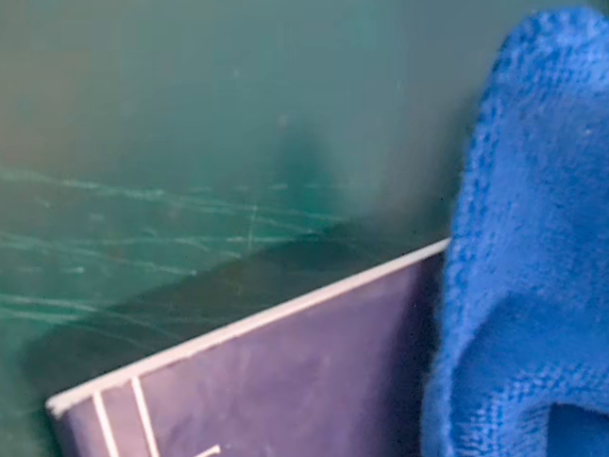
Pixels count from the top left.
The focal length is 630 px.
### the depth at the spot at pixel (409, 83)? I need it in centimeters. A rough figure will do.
about 13 centimeters

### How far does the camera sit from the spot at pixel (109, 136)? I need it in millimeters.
about 87 millimeters

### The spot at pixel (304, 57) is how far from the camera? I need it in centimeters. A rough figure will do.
about 11 centimeters

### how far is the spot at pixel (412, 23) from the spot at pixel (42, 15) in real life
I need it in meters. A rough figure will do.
about 0.07 meters

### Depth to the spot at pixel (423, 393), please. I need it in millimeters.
about 103 millimeters

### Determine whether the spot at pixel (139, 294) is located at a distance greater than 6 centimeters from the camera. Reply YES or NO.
YES

